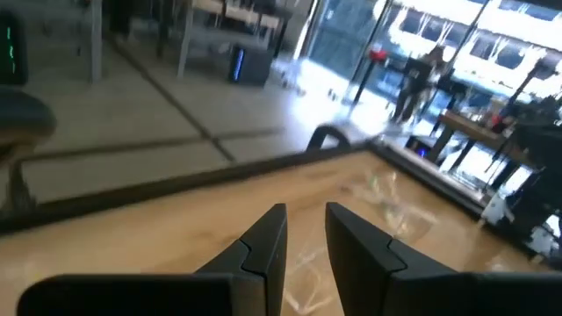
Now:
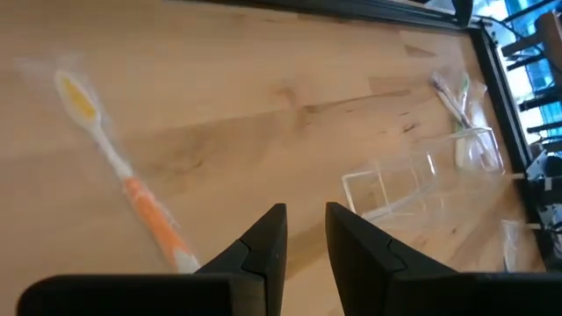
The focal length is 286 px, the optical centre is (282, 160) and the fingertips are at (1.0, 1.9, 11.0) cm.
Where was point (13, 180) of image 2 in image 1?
out of view
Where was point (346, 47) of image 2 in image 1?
[251, 192]
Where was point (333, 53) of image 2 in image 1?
[240, 198]
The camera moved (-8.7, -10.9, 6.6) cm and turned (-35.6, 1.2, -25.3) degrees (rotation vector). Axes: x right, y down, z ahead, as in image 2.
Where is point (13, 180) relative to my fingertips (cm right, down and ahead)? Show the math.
Match in image 1: out of view, so can't triangulate
Depth ~ 13.8 cm
Right of the camera ~ -13.2 cm
Down from the camera ~ 1.0 cm
Offset = (right, down, depth) - fingertips = (-13.2, 1.0, 13.8) - (1.0, 1.9, 11.0) = (-14.2, -0.9, 2.8) cm
Between the fingers? no
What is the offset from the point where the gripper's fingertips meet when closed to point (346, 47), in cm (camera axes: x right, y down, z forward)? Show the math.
Match in image 1: (251, 192)
Lens distortion: small
Corrected for the turn = (251, 192) rotated by (35.6, -1.2, 25.3) degrees = (271, -15)
Parallax in x = 271 - 346 = -75 px
Pixels from centre = 271 - 282 = -11 px
Depth = (focal length * move right - pixels from centre * move ahead) / parallax = (286 * (-8.7) - (-11) * 6.6) / (-75) = (-2488.2 - (-72.6)) / (-75) = -2415.6 / (-75) = 32.2 cm
Right of the camera = (x - centre x) * depth / focal length = (346 - 282) * 32.2 / 286 = 7.2 cm
Down from the camera = (y - centre y) * depth / focal length = (47 - 160) * 32.2 / 286 = -12.7 cm
Offset = (right, down, depth) - fingertips = (7.2, -12.7, 32.2) - (1.0, 1.9, 11.0) = (6.2, -14.6, 21.2) cm
Between the fingers? no
